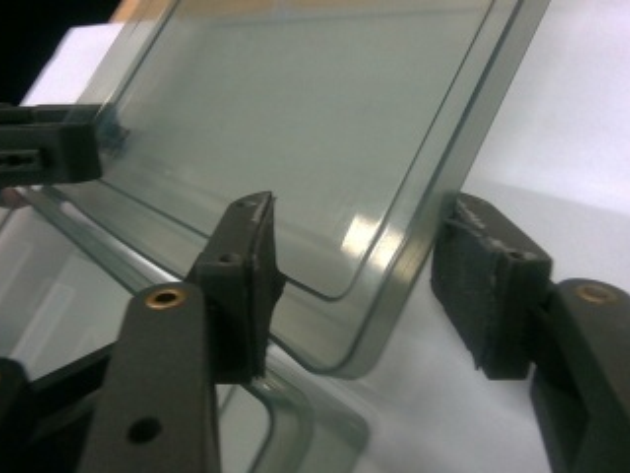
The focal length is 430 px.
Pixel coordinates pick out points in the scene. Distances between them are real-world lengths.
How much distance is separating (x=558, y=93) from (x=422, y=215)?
0.05m

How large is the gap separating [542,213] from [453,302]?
1.39 inches

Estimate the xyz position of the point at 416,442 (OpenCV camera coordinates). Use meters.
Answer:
(0.024, 0.049, 0.101)

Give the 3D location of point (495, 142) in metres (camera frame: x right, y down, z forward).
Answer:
(0.048, -0.025, 0.113)

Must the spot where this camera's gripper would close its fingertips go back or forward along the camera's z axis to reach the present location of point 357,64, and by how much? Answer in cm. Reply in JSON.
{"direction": "forward", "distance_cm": 4.1}

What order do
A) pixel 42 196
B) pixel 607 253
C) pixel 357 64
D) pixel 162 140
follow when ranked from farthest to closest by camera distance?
pixel 162 140
pixel 42 196
pixel 357 64
pixel 607 253

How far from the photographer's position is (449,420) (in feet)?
0.32

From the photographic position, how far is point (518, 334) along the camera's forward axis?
0.07 meters

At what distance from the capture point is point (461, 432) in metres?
0.10

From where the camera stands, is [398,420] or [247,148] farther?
[247,148]

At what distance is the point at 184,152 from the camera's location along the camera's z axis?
19.5 cm

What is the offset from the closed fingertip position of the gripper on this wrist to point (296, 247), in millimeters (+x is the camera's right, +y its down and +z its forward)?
(-17, -3, 15)

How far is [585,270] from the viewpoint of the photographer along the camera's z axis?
9.4 cm

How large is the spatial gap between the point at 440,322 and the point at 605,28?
0.09 metres

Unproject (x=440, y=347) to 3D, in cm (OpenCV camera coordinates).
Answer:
(3.1, 2.8, 10.6)

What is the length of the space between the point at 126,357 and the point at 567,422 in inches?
2.55

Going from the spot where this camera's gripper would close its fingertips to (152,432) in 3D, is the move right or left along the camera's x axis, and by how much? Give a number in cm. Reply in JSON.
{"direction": "left", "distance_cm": 3.0}

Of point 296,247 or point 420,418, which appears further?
point 296,247

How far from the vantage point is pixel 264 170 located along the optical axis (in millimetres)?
159

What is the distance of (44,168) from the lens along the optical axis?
6.75 inches

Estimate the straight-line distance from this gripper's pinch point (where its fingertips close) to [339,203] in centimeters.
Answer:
2.0

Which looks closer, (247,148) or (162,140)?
(247,148)

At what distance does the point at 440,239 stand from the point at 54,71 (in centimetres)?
39.7

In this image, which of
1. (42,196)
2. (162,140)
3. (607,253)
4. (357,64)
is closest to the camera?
(607,253)

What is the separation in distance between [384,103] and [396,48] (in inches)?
0.98

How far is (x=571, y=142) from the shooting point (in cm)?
10.6

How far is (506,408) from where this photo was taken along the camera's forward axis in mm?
93
